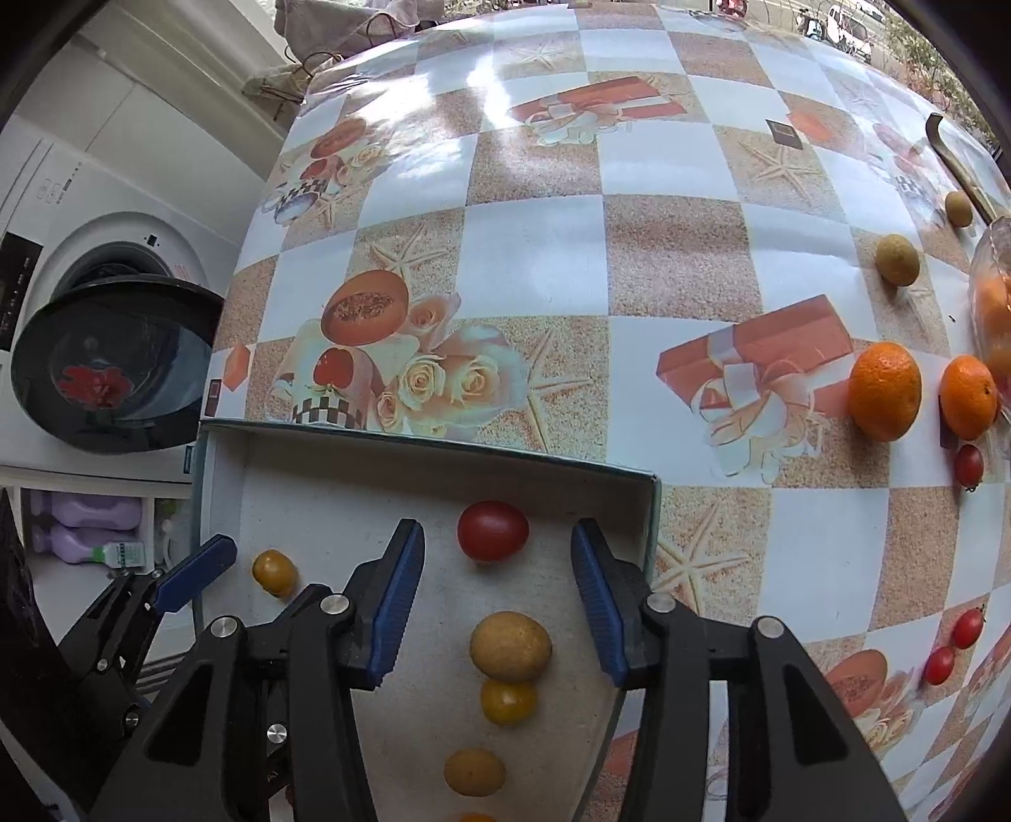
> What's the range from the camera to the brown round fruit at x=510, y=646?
~11.3 centimetres
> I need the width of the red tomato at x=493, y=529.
~2.4 centimetres
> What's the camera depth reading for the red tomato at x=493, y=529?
~12.6 centimetres
